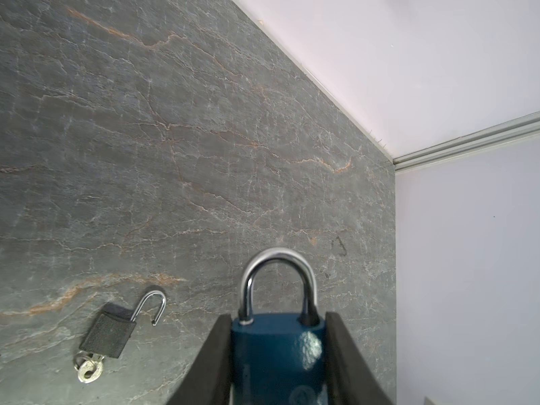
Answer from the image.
measured depth of the point at (442, 220)	21.9 inches
lens-to-point at (240, 337) distance	3.2 inches
depth gap the point at (433, 260) vs the point at (179, 374)	11.7 inches
